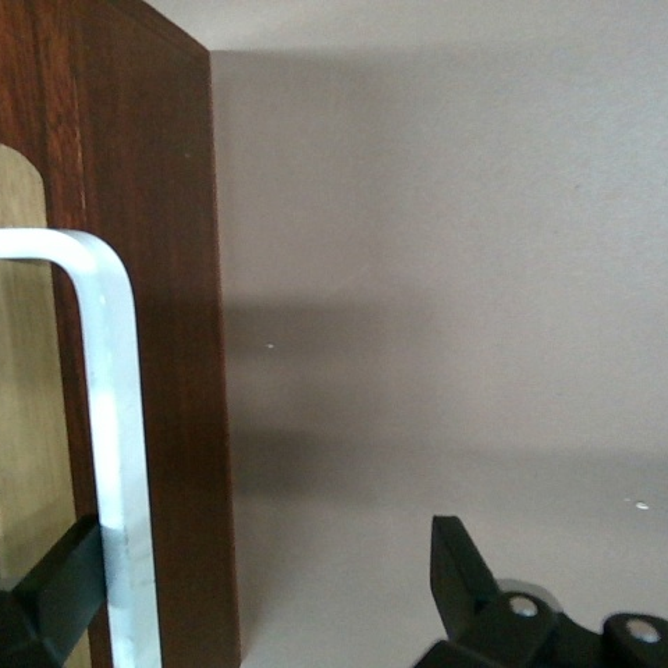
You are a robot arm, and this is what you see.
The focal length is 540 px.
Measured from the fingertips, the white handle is ninety-six millimetres away.
